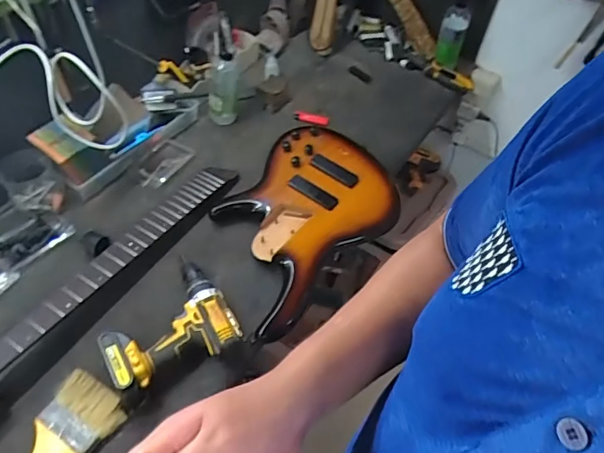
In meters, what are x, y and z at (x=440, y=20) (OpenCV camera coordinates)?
(0.383, -0.570, 1.317)

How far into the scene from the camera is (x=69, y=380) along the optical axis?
0.710 meters

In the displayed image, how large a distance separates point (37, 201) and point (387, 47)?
39.82 inches

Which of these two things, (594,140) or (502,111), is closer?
(594,140)

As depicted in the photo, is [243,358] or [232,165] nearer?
[243,358]

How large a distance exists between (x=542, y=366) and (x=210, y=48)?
1237 mm

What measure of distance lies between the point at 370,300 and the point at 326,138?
66.4 cm

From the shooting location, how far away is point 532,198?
0.280 meters

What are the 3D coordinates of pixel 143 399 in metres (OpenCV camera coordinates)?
(-0.240, 0.260, 0.708)

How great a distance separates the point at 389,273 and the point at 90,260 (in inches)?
23.23

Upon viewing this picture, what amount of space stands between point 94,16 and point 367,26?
0.812 meters

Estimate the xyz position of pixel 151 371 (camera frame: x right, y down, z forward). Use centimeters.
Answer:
(-22.5, 21.8, 70.5)

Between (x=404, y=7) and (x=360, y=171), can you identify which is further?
(x=404, y=7)

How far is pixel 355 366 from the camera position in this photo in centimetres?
39.2

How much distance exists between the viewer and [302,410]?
346mm

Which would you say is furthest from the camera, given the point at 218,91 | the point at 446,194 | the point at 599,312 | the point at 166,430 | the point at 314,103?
the point at 446,194

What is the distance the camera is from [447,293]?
0.314 m

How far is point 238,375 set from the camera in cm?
79.0

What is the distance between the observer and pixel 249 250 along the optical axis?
2.959 ft

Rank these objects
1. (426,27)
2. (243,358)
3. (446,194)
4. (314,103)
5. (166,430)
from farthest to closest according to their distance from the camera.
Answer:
(446,194) → (426,27) → (314,103) → (243,358) → (166,430)

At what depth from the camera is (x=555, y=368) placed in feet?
0.725

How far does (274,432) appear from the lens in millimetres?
325

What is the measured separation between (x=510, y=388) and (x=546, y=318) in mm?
40
